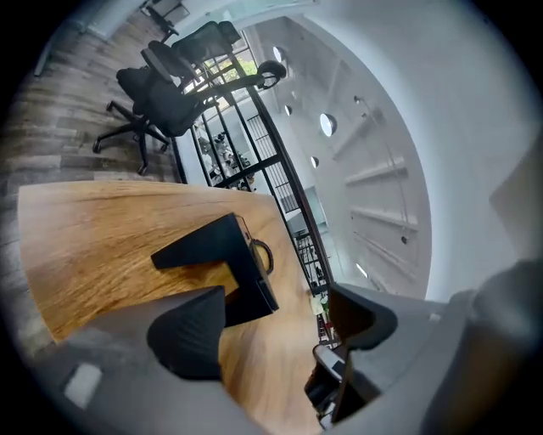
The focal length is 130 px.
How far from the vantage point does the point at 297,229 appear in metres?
7.10

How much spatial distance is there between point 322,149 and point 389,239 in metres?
4.56

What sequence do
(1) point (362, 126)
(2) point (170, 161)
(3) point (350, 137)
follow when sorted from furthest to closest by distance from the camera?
1. (3) point (350, 137)
2. (1) point (362, 126)
3. (2) point (170, 161)

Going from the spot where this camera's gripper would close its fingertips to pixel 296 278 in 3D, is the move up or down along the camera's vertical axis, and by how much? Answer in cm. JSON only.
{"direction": "down", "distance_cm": 29.3}

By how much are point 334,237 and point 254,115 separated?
7663 millimetres

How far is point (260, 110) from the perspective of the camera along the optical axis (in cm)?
90.8

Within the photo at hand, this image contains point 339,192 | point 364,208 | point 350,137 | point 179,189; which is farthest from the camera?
point 339,192

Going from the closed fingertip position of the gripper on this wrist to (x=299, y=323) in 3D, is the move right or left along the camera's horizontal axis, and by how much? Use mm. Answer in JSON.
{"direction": "right", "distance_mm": 100}

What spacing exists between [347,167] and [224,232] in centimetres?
596.5

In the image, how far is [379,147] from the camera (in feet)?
8.57

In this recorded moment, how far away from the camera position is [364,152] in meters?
3.33

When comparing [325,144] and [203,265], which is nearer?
[203,265]

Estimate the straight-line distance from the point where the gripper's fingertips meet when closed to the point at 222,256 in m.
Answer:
0.06

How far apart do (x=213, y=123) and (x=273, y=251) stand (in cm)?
731.7

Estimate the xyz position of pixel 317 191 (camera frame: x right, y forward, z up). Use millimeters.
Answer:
(2084, 5970, 1404)

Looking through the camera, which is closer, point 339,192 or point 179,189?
point 179,189

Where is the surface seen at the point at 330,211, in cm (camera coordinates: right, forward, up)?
(278.3, 610.9, 42.4)

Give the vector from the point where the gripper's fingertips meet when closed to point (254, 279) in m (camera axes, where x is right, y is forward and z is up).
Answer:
(-0.028, 0.013, -0.007)

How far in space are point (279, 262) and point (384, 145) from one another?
3962 mm

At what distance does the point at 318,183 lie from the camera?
583.7 centimetres

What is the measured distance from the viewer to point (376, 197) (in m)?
3.78

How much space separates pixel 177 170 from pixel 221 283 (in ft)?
4.46

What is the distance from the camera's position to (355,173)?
4.38 metres

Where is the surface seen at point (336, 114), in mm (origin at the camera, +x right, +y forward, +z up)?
(2085, 3362, 3604)

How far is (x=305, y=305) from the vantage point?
0.67 metres

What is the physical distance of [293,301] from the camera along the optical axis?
52.1 centimetres

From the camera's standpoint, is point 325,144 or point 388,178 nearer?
point 388,178
